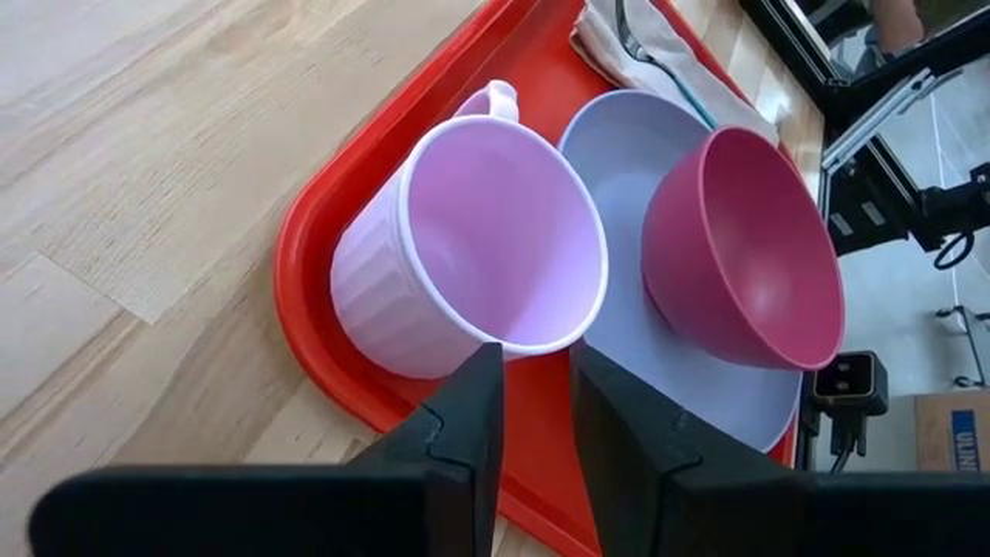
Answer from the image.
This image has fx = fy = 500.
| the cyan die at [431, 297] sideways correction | not found |
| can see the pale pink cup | yes |
